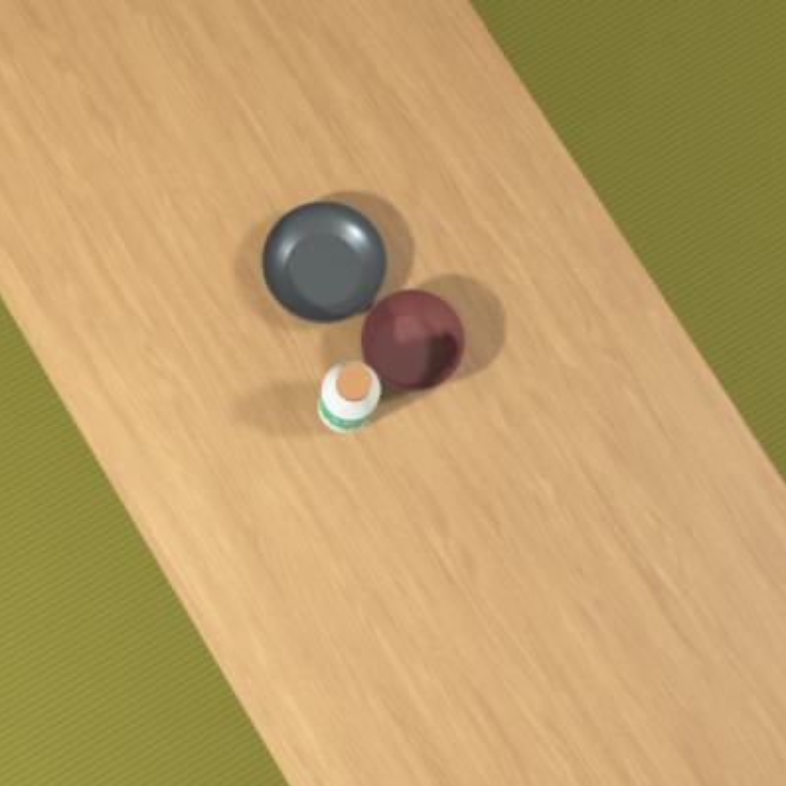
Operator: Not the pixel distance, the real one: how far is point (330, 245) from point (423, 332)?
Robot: Approximately 11.7 centimetres
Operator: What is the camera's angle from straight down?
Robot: Approximately 13 degrees
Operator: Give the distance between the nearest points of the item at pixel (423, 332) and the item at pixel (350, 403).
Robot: Approximately 0.5 centimetres
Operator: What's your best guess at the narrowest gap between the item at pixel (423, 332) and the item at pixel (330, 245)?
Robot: Approximately 0.6 centimetres
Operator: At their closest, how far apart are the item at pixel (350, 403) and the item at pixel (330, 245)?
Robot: Approximately 4.7 centimetres
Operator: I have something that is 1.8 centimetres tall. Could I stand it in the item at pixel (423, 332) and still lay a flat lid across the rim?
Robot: Yes
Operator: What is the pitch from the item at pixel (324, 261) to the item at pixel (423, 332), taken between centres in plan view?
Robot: Approximately 10.7 centimetres
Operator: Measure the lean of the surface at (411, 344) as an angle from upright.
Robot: Approximately 90 degrees
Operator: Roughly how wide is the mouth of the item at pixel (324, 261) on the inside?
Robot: Approximately 11.0 centimetres
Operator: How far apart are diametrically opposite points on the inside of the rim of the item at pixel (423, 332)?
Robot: Approximately 9.1 centimetres
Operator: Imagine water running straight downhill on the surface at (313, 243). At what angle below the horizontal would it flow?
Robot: Approximately 2 degrees
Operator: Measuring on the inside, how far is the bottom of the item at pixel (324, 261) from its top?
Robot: Approximately 2.4 centimetres
